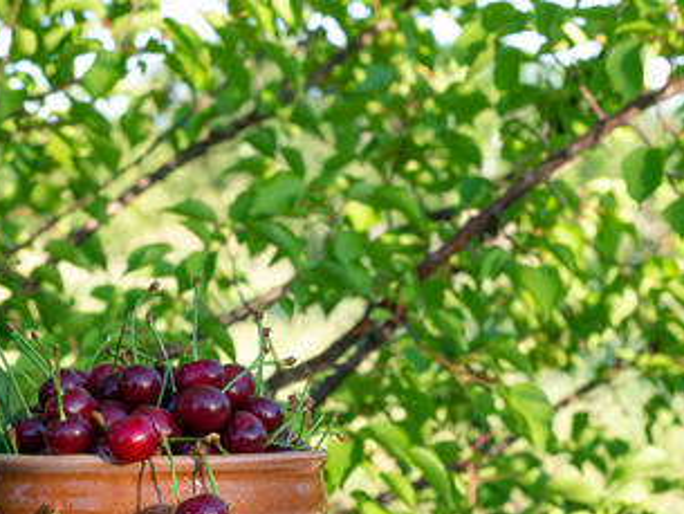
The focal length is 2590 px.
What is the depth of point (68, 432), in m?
1.404
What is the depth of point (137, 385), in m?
1.437
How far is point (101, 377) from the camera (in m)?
1.485
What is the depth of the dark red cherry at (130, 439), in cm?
138.7
